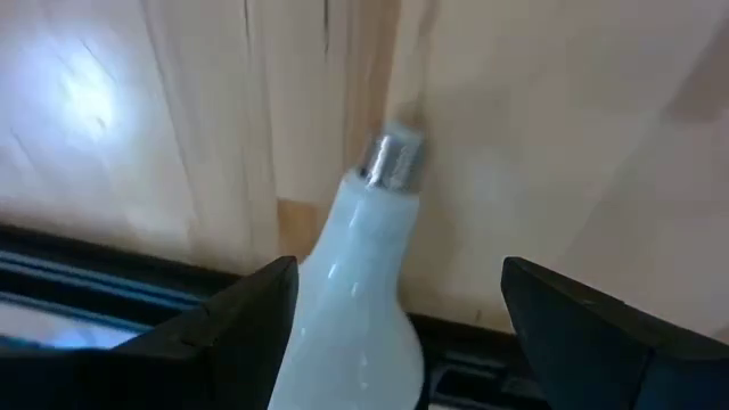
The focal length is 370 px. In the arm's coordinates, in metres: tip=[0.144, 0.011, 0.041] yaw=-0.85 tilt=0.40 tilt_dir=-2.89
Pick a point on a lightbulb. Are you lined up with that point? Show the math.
Lightbulb: at (359, 302)
Going straight down, the gripper lands at: (415, 188)
Gap right in the image ~ -0.018 m
Gap up in the image ~ -0.046 m
Image right, in the arm's axes = (cos(yaw), sin(yaw)) = (cos(-0.85), sin(-0.85)) = (0.660, -0.751)
Image up, in the arm's axes = (-sin(yaw), cos(yaw)) = (0.751, 0.660)
Move = gap right * image right + gap up * image up = -0.018 * (0.660, -0.751) + (-0.046) * (0.751, 0.660) = (-0.046, -0.017) m
Target = tip + move = (0.144, 0.011) + (-0.046, -0.017) = (0.098, -0.006) m
Length of the move = sqrt((-0.046)**2 + (-0.017)**2) = 0.049 m
Lined up (within 0.02 m)? 0.049 >= 0.02, so no
